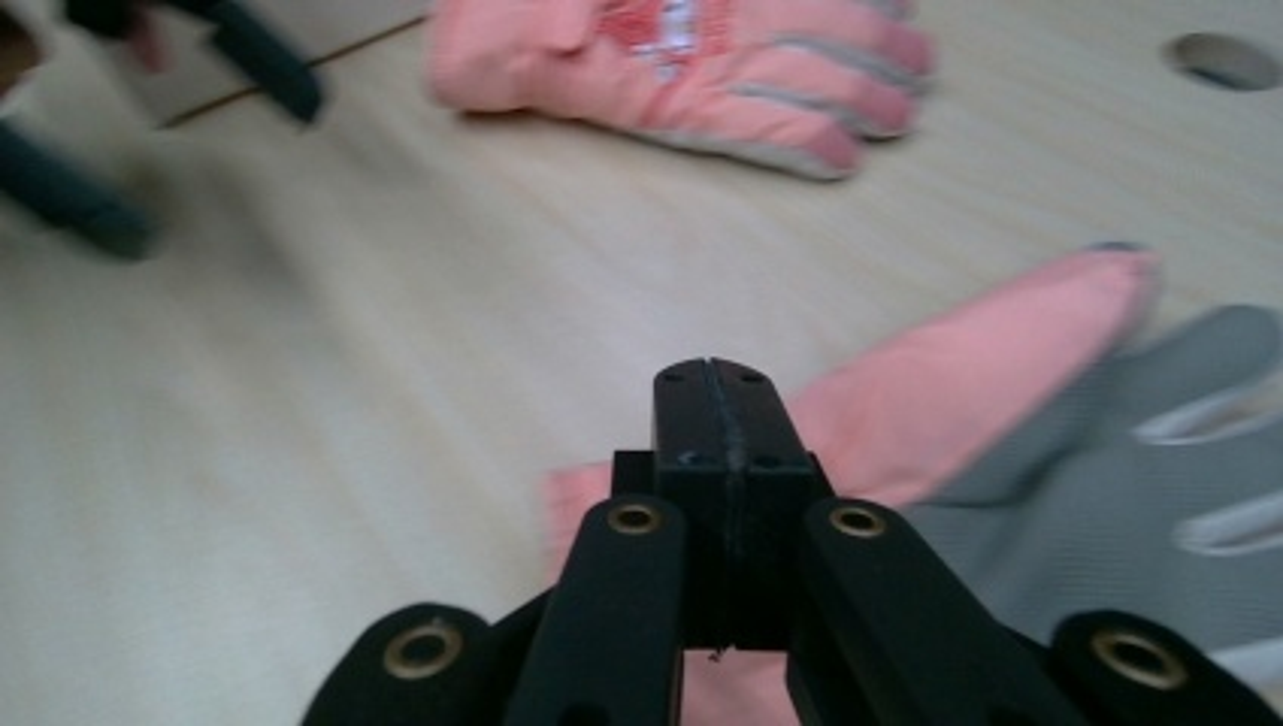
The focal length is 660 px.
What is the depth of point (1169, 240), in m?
0.242
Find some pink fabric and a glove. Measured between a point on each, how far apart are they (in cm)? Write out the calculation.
Pink fabric: at (897, 418), depth ≈ 15.5 cm
Glove: at (761, 83), depth ≈ 26.2 cm
Gap across the image ≈ 12.6 cm
Depth gap = 26.2 − 15.5 = 10.7 cm
Distance = √(gap across the image² + depth gap²) = √(12.6² + 10.7²) = 16.5 cm
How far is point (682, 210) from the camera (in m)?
0.263
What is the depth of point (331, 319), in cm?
23.8
